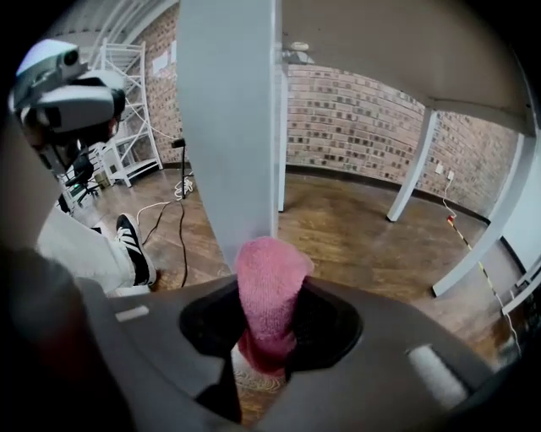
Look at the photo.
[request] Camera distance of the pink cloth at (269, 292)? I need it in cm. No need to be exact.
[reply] 7 cm
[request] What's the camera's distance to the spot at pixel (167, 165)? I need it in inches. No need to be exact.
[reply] 58 in
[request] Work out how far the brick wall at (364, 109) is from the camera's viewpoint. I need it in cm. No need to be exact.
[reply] 72 cm
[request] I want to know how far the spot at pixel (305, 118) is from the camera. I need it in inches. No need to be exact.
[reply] 35 in
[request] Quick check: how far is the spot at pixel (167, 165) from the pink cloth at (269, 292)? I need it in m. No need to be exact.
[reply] 2.18 m
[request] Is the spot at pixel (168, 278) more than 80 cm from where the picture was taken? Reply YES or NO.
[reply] NO
